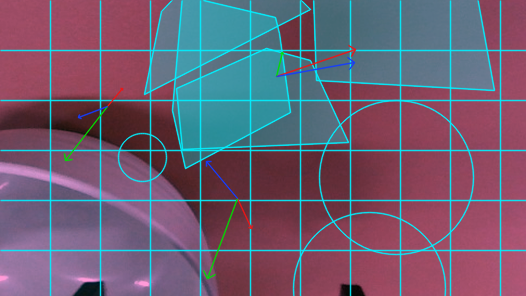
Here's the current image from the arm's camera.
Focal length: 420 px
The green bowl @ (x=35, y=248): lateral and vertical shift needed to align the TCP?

Left 93 mm and up 5 mm

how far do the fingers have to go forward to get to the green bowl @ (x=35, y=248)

35 mm

